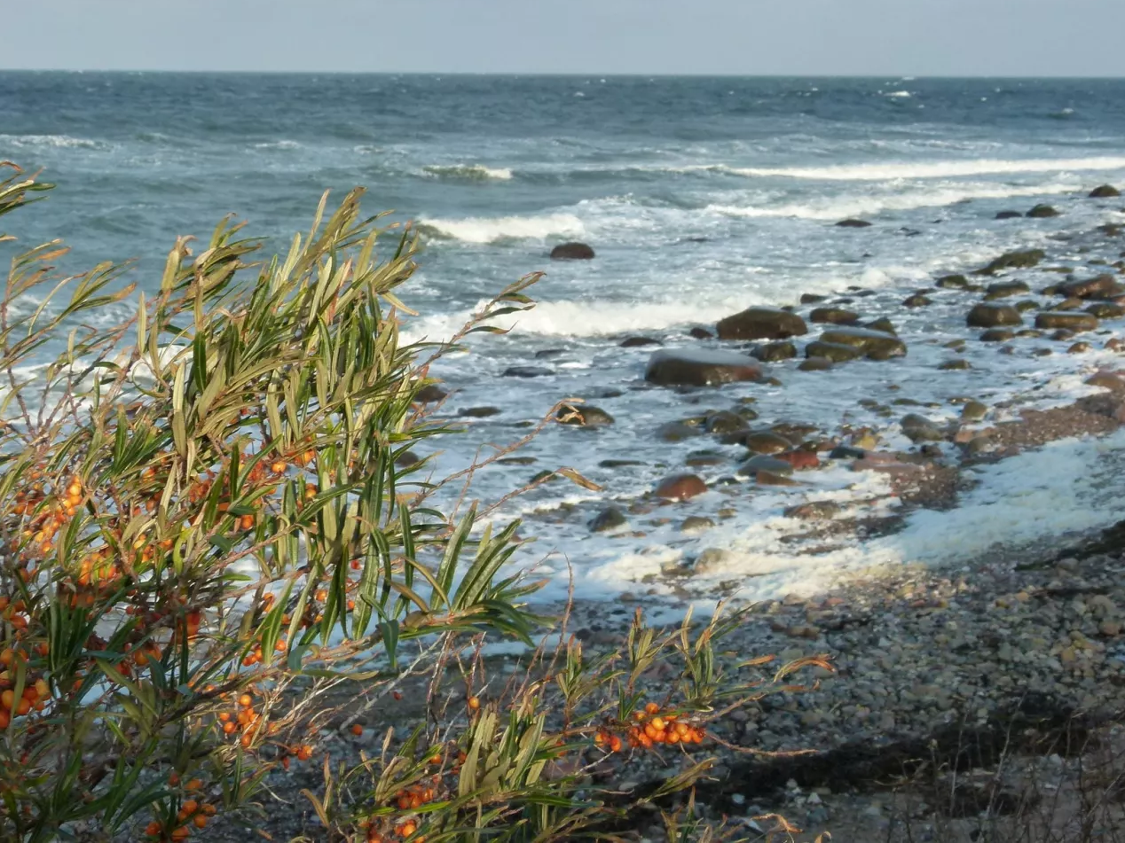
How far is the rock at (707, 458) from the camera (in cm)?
1015.6
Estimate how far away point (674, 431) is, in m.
10.992
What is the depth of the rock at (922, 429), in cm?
1057.8
